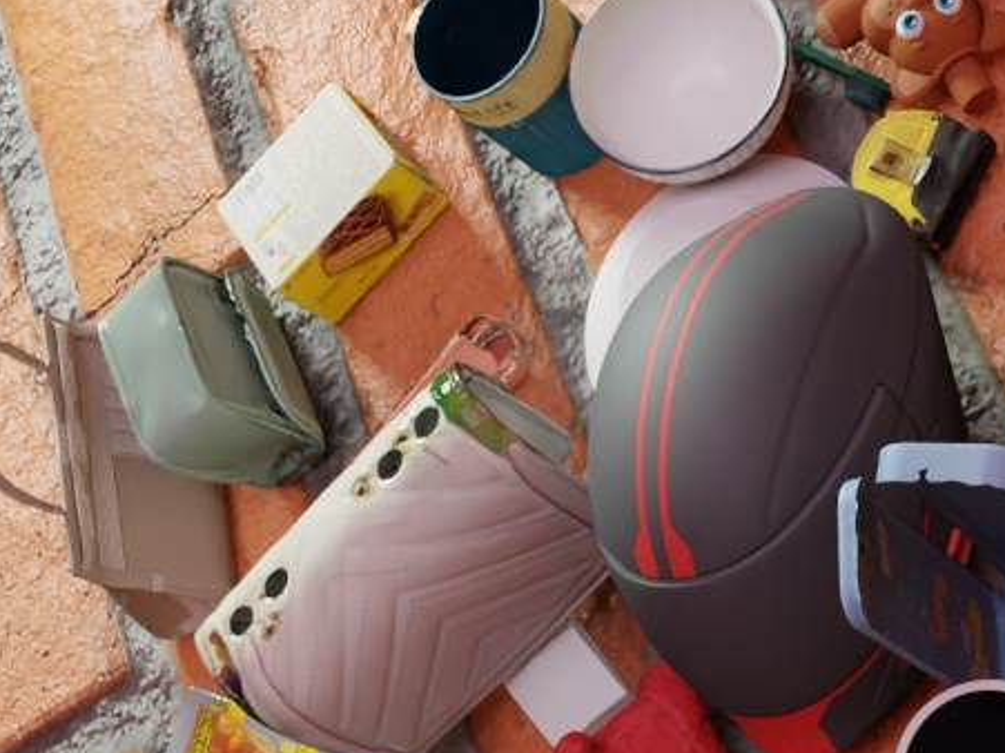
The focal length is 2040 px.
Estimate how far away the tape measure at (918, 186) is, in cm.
102.3
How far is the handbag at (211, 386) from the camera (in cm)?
118.9
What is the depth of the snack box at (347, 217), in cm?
120.1
